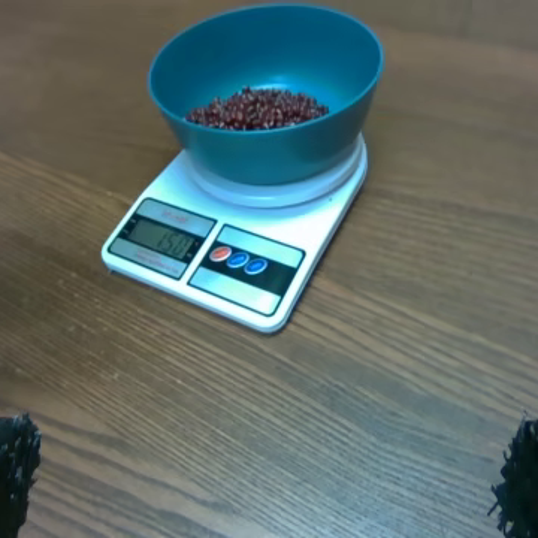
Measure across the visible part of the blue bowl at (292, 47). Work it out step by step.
Actual span ≈ 15.5 cm
Edge pixels: (151, 94), (372, 94)
Span in the image = 372 - 151 = 221 px
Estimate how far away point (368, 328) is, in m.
0.321
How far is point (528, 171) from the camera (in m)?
0.401
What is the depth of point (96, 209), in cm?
41.2
